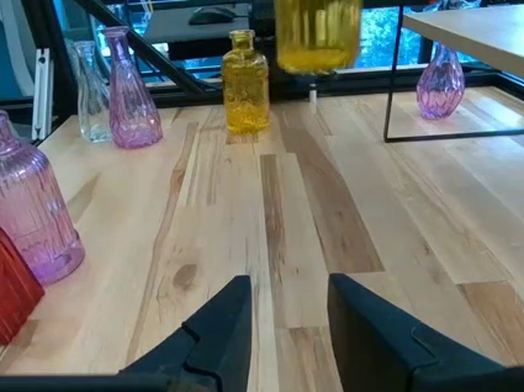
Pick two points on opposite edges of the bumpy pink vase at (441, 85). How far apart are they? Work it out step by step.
Actual size ≈ 6.1 cm
Edges: (421, 75), (462, 95)
Apparent size = sqrt((462 - 421)^2 + (95 - 75)^2) = 46 px
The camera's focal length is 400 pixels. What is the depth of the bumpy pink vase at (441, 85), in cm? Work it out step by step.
Distance = focal length * actual size / apparent size = 400 * 6.1 / 46 = 53.0 cm
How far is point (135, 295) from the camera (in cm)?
30.0
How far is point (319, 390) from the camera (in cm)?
22.5
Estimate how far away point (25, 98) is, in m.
0.722
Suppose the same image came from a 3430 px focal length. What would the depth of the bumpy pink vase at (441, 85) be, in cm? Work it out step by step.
Distance = focal length * actual size / apparent size = 3430 * 6.1 / 46 = 454.8 cm
